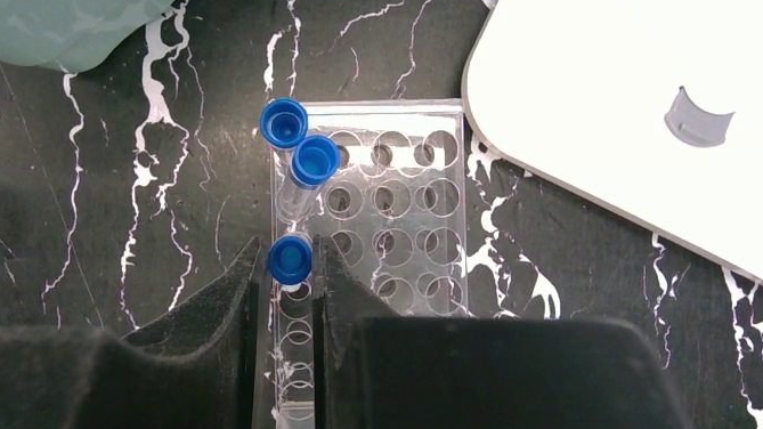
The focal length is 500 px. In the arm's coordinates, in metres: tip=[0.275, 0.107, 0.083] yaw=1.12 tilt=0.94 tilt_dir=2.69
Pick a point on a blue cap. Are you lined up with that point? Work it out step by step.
Blue cap: pixel (284, 124)
Going straight down, the gripper lands at: (297, 239)
Gap right in the image ≈ -0.002 m
Gap up in the image ≈ 0.036 m
Image right, in the arm's axes = (cos(yaw), sin(yaw)) = (cos(1.12), sin(1.12)) = (0.436, 0.900)
Image up, in the arm's axes = (-sin(yaw), cos(yaw)) = (-0.900, 0.436)
Move = gap right · image right + gap up · image up = -0.002 · (0.436, 0.900) + 0.036 · (-0.900, 0.436) = (-0.033, 0.014) m
New position = tip + move = (0.275, 0.107) + (-0.033, 0.014) = (0.242, 0.121) m
Distance to move = √((-0.033)² + 0.014²) = 0.036 m
Lined up (within 0.02 m)? 0.036 ≥ 0.02, so no
